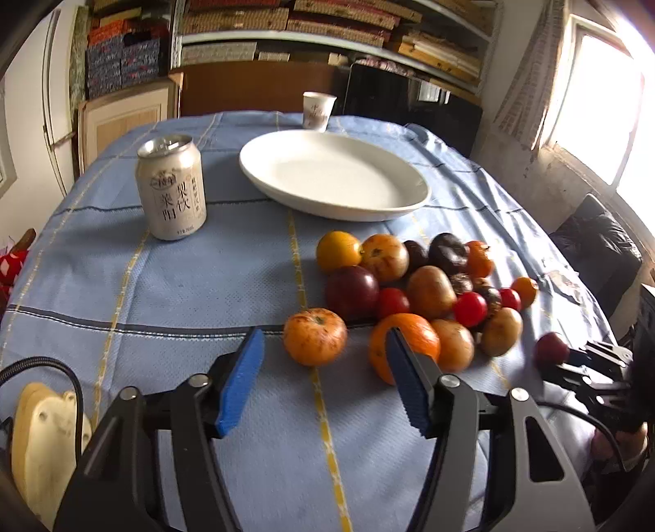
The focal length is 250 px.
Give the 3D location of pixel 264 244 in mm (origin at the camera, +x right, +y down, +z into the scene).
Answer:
(-56, -24, 232)

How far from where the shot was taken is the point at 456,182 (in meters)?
0.437

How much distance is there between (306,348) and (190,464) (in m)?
0.105

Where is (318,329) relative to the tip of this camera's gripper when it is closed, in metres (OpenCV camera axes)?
(-0.003, 0.001, 0.017)

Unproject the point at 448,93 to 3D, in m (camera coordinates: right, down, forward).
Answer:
(0.751, -1.067, 1.114)

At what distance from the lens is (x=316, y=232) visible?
25.6 cm

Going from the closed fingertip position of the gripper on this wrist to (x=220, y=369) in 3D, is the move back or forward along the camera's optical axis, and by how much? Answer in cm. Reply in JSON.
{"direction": "back", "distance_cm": 4.8}

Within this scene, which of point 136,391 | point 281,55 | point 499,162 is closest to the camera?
point 136,391

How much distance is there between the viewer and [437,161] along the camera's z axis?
50.0 cm

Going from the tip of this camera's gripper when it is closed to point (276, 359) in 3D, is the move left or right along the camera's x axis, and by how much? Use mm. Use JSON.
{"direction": "left", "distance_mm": 32}

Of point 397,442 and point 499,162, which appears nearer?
point 397,442

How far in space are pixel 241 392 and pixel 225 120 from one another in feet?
2.004

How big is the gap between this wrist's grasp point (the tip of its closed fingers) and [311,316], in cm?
2.9

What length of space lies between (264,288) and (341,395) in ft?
0.334

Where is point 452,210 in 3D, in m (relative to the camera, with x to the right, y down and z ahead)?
(0.206, -0.095, 0.358)

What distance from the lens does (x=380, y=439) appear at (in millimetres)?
127

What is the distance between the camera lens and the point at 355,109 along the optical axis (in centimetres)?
113.1

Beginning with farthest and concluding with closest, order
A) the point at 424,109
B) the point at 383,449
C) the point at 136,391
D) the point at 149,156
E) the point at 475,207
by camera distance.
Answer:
the point at 424,109
the point at 475,207
the point at 149,156
the point at 383,449
the point at 136,391

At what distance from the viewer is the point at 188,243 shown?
0.709ft

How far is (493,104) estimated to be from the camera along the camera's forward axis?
1138 mm

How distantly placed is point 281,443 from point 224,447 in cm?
3.4

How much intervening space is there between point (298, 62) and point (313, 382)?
1391 millimetres

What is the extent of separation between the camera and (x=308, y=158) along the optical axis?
1.213ft

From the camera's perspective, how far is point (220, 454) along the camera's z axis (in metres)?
0.106

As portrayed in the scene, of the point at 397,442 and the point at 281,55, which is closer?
the point at 397,442

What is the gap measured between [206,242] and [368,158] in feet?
0.993

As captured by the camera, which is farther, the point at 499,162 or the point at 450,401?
the point at 499,162
